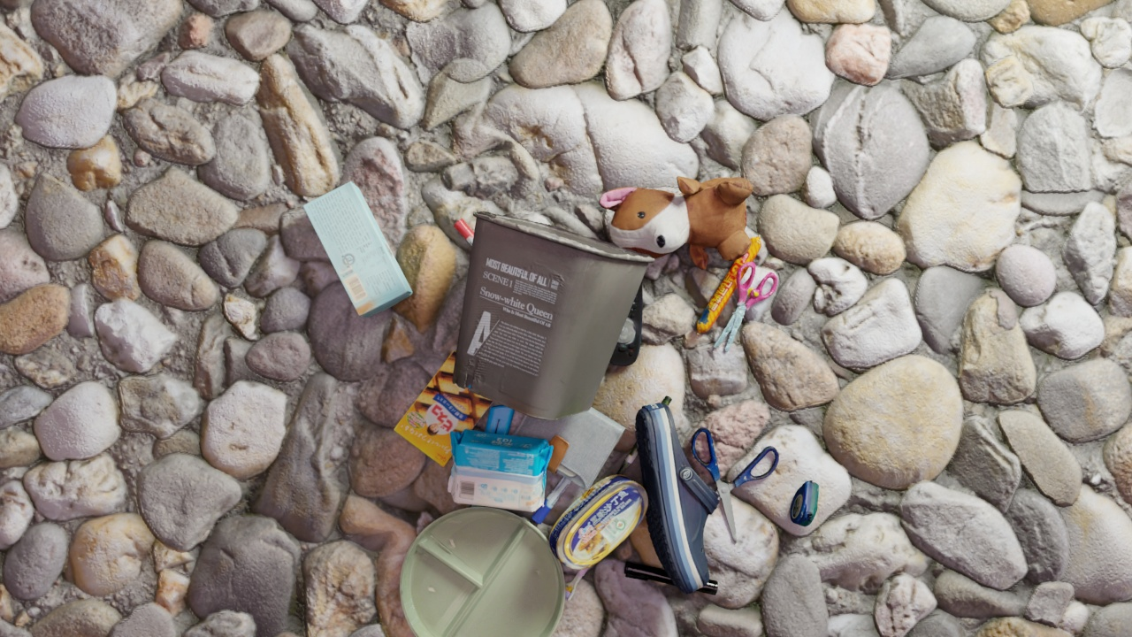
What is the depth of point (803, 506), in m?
1.106
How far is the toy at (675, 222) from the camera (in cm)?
109.0
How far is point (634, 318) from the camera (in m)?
1.115
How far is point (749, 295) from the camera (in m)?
1.119
